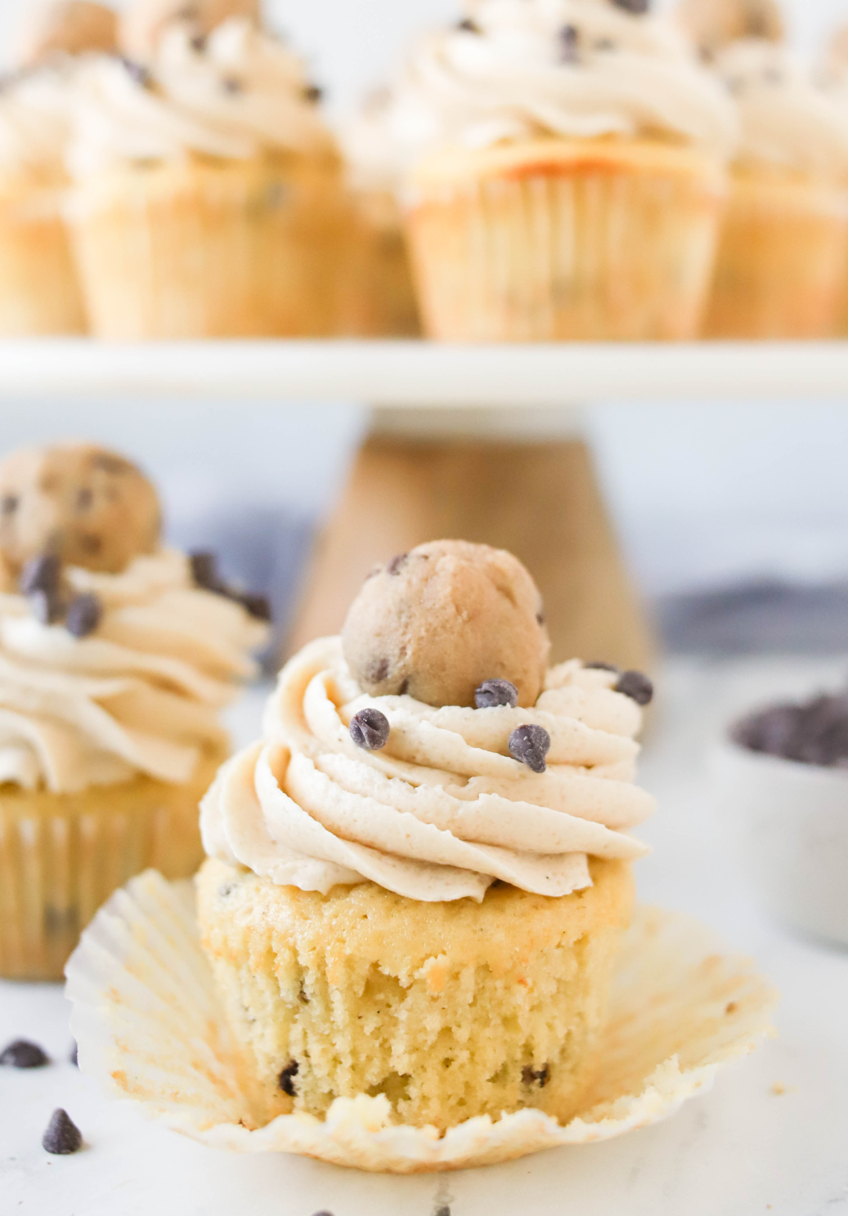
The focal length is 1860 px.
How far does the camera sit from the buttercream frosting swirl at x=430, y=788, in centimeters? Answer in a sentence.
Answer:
The camera is separated from the buttercream frosting swirl at x=430, y=788 by 29.4 centimeters.
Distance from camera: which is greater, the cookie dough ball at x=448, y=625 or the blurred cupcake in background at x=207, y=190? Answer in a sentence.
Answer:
Of the two, the cookie dough ball at x=448, y=625 and the blurred cupcake in background at x=207, y=190, the farther is the blurred cupcake in background.
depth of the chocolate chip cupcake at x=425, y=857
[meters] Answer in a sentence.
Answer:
Relative to the camera, the chocolate chip cupcake at x=425, y=857 sits at a depth of 0.291 meters.
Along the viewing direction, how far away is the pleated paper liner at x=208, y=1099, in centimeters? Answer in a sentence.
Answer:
The camera is separated from the pleated paper liner at x=208, y=1099 by 30.0 centimeters.
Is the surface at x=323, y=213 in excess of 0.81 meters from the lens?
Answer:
No
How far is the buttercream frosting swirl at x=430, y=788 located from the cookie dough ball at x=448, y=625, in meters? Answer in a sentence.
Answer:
The straight-line distance between the buttercream frosting swirl at x=430, y=788 and the cookie dough ball at x=448, y=625 is 0.027 meters.
